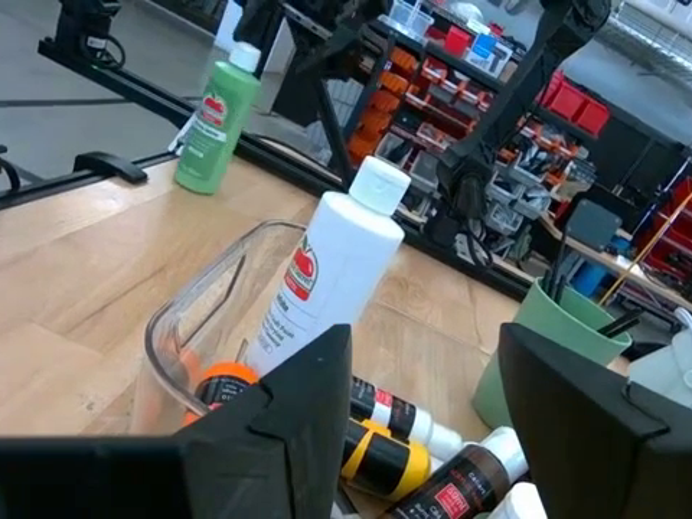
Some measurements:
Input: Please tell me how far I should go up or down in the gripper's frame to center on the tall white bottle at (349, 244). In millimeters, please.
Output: It's 22 mm down in the gripper's frame.
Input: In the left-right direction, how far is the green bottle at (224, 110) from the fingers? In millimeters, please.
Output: It comes to 169 mm left.
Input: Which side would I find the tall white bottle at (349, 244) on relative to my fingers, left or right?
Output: It's left for the tall white bottle at (349, 244).
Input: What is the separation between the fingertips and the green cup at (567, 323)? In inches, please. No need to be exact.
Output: 11 in from the fingertips.
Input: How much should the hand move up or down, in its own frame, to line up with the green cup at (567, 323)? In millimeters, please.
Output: Move the gripper 106 mm down.
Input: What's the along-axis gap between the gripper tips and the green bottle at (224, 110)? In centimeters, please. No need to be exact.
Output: 40 cm from the fingertips.
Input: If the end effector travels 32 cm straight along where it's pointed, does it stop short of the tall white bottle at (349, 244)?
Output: nope
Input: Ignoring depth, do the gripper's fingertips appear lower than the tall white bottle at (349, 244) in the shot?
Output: Yep.
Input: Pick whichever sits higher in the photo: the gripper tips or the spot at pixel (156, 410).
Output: The gripper tips are higher in the photo.
